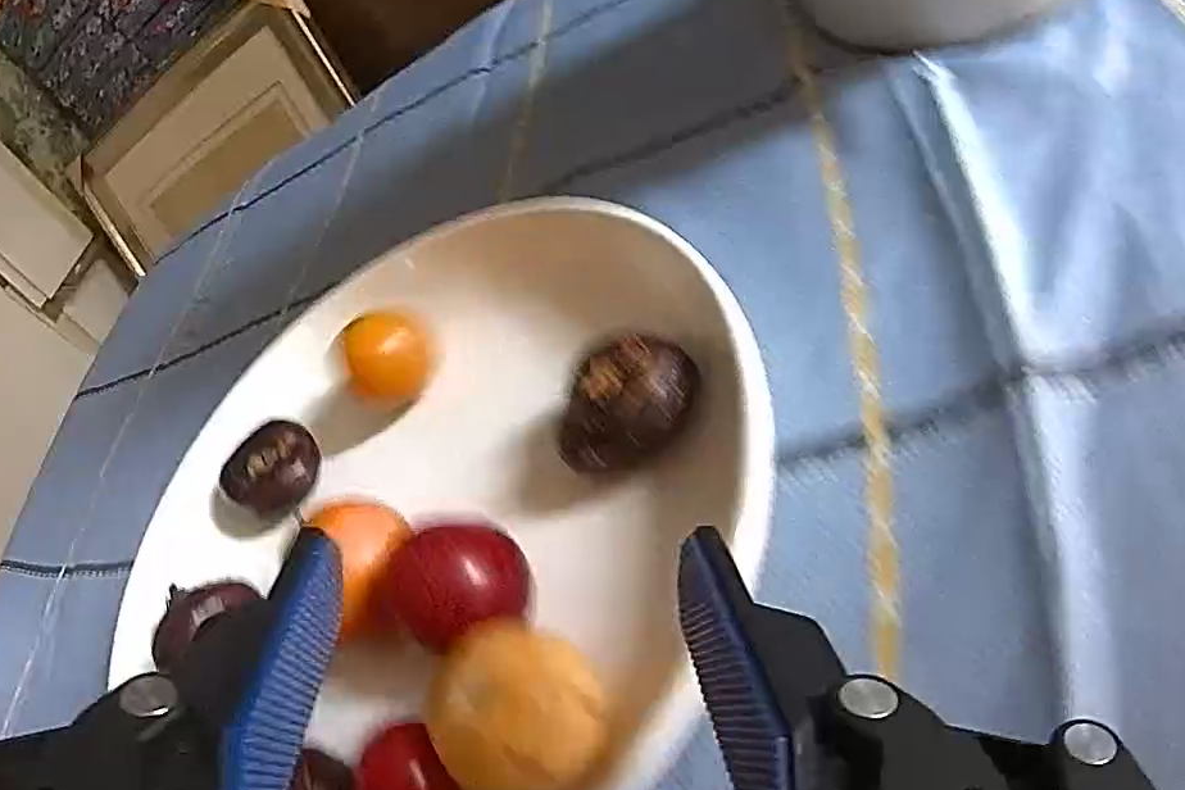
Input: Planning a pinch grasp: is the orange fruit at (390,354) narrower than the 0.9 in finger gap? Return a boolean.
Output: False
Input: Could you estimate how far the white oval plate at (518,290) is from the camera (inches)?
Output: Estimated at 11.3 in.
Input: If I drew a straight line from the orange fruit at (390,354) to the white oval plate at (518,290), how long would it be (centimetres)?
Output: They're about 5.2 cm apart.
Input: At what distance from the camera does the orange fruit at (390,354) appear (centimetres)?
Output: Looks like 28.6 cm.
